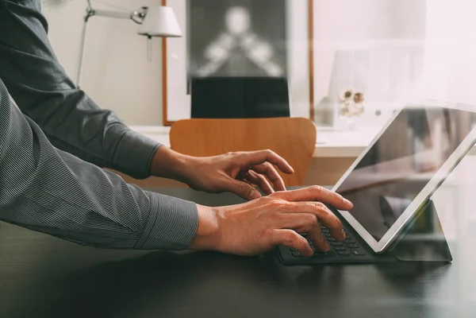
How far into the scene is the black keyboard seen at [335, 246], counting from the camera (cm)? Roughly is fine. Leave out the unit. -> 116
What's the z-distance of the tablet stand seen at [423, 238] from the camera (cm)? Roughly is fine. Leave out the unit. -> 116
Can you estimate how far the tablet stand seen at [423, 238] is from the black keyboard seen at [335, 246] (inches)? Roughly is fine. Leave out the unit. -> 5
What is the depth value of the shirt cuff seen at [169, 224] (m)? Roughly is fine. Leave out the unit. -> 1.12
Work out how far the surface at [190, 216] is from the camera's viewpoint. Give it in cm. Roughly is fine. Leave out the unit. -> 114
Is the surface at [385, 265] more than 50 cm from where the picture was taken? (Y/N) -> Y
